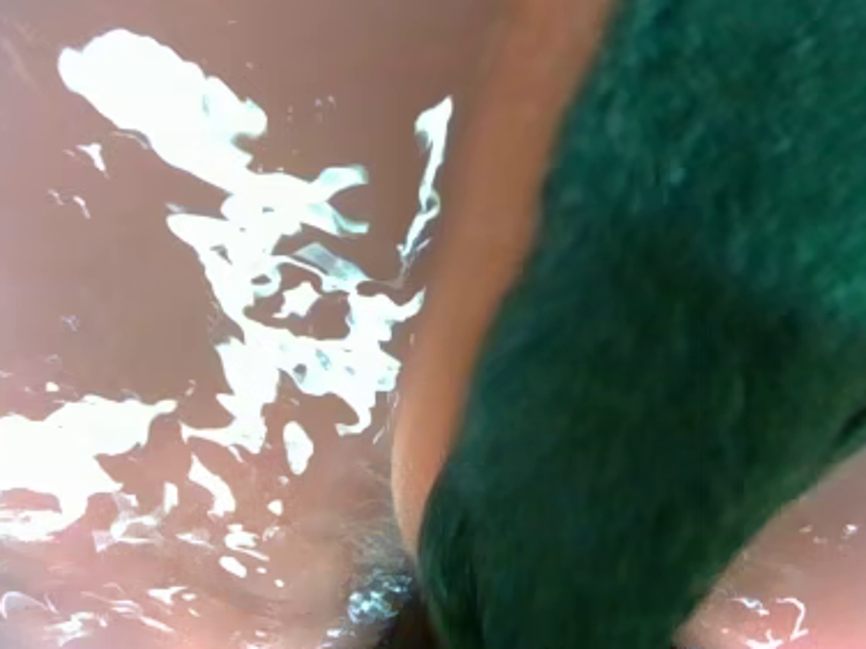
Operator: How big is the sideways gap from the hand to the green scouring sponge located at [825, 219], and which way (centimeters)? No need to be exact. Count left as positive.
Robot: -3
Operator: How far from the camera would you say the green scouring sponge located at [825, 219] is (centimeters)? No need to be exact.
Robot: 8
